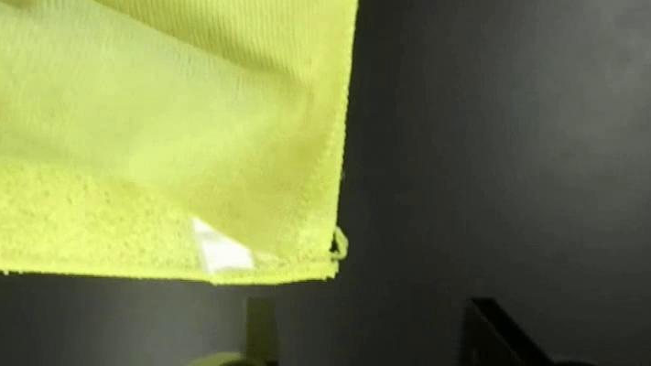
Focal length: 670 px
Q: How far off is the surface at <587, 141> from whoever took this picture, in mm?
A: 243mm
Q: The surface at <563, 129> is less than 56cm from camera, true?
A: yes
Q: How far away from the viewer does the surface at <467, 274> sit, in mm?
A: 254mm
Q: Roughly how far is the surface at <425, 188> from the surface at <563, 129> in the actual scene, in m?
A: 0.049m
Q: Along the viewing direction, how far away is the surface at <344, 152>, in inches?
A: 9.3in
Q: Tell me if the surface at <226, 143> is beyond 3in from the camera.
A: yes
